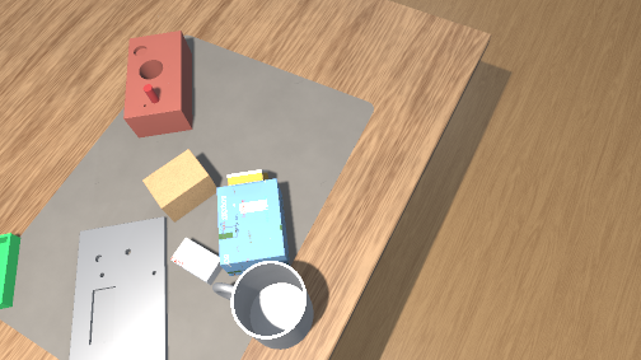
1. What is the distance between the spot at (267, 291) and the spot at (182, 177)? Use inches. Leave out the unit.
7.6
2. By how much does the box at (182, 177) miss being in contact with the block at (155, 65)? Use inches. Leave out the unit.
2.7
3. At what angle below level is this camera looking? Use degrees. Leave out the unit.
65
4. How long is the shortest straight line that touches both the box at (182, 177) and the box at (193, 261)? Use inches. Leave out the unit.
1.6
